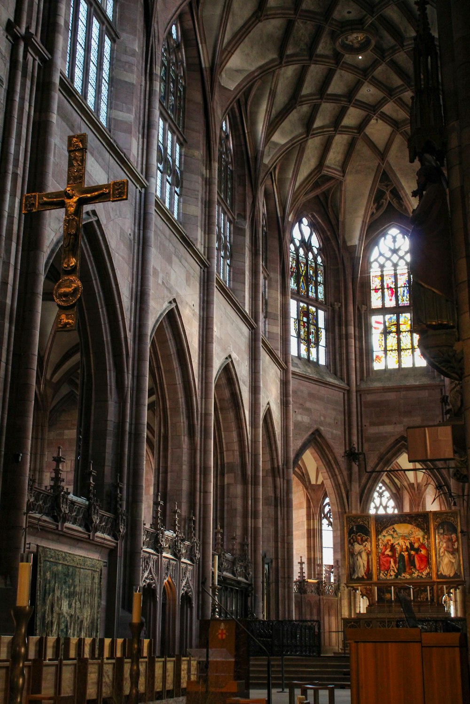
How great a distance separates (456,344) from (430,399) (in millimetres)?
21617

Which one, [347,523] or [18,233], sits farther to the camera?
[347,523]

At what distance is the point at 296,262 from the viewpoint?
108 feet

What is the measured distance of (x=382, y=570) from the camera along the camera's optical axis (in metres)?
20.9

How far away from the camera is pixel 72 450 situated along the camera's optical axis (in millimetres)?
26562

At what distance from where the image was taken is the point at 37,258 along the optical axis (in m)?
12.5

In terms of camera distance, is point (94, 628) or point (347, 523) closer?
point (94, 628)

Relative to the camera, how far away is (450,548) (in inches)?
801

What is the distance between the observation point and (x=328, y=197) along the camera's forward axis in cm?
3356

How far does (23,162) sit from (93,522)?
234 inches

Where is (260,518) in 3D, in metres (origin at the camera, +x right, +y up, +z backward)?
(0.72, -4.76, -24.16)

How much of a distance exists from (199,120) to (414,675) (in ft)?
58.3

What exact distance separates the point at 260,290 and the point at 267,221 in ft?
14.6

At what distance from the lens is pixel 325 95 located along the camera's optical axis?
27.7 m

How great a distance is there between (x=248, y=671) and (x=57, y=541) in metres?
3.61

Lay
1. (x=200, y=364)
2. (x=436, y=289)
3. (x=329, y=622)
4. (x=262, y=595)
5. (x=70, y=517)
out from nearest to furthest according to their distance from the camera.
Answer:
(x=436, y=289) → (x=70, y=517) → (x=200, y=364) → (x=262, y=595) → (x=329, y=622)

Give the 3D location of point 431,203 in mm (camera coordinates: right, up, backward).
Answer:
(2684, 2028, -11555)

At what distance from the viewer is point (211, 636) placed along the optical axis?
11680 millimetres

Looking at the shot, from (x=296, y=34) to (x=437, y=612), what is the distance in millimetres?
16654

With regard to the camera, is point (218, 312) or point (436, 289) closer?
point (436, 289)

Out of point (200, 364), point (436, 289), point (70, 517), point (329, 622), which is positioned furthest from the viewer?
point (329, 622)

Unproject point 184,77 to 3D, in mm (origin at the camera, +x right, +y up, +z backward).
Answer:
(-1325, 7270, -22359)

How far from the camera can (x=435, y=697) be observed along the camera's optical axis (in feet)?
23.0
